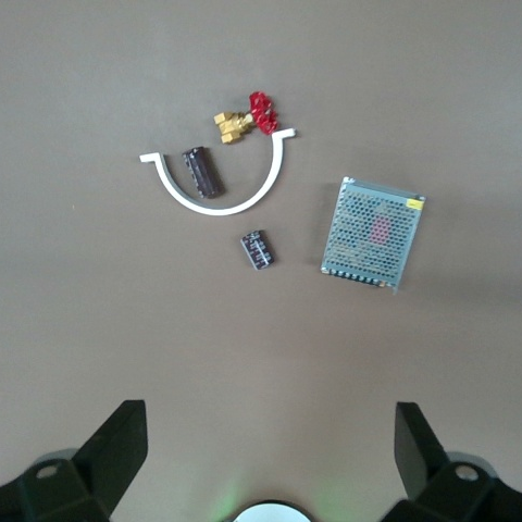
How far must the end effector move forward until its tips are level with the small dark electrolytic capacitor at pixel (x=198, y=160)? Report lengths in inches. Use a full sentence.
The small dark electrolytic capacitor at pixel (x=198, y=160) lies ahead of the gripper tips, along the gripper axis, by 14.9 in.

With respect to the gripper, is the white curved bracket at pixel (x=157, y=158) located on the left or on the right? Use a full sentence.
Relative to the gripper, the white curved bracket at pixel (x=157, y=158) is on the left.

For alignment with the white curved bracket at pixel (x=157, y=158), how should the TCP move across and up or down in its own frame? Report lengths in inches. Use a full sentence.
The sideways and vertical offset from the gripper's axis to the white curved bracket at pixel (x=157, y=158) is 6.6 in left and 6.5 in up.

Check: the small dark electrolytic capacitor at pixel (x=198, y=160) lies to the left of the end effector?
Yep

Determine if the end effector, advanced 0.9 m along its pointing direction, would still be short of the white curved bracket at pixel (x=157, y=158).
Nope

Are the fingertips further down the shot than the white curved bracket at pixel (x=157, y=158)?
Yep.

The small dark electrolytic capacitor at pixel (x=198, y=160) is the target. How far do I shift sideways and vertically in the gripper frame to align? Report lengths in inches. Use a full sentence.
To line the gripper up with the small dark electrolytic capacitor at pixel (x=198, y=160) in its own frame, it should move 4.5 in left and 6.4 in up.

